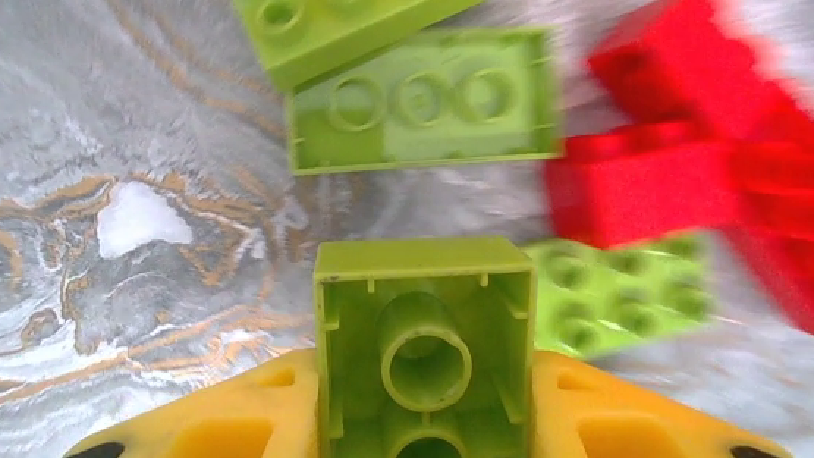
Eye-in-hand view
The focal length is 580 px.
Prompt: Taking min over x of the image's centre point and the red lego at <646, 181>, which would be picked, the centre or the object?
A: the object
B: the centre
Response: B: the centre

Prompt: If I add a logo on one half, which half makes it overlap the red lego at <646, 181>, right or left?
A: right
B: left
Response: A: right

